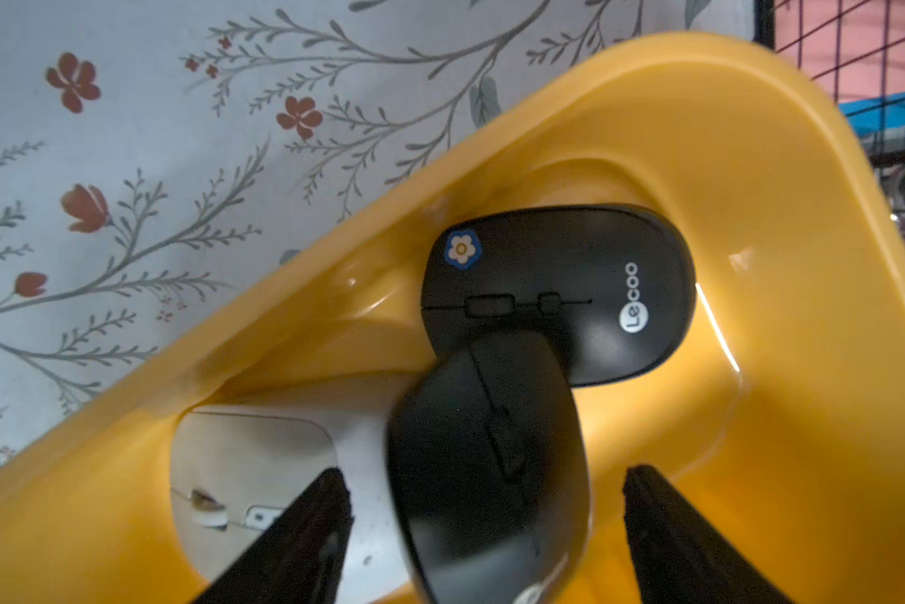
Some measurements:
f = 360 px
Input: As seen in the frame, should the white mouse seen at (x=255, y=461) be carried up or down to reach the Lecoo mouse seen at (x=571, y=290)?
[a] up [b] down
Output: [a]
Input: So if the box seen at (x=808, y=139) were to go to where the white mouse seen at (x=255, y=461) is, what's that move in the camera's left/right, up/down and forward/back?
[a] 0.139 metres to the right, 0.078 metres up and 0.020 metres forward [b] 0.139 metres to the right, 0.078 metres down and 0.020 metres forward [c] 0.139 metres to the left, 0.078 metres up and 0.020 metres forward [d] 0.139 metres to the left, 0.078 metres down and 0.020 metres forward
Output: [d]
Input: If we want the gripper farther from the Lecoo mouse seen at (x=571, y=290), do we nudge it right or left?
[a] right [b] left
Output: [b]
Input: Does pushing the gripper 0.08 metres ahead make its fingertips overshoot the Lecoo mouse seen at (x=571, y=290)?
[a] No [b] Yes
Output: [b]
